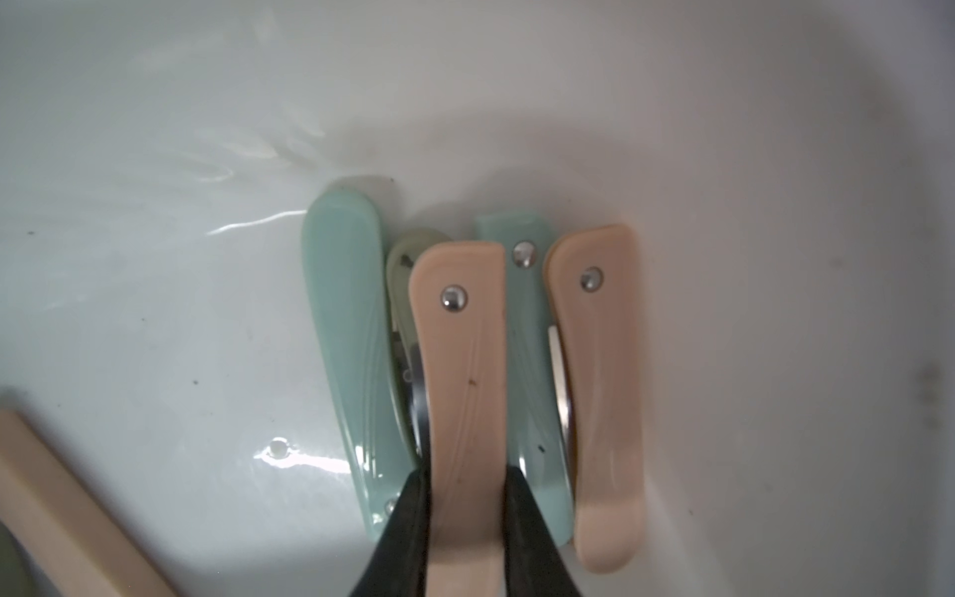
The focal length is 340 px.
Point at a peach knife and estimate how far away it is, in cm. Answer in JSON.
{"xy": [459, 361], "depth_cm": 7.9}
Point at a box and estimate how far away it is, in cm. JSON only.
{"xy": [154, 129], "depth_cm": 8.8}
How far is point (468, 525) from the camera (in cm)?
8.3
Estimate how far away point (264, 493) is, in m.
0.109
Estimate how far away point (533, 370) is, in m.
0.091
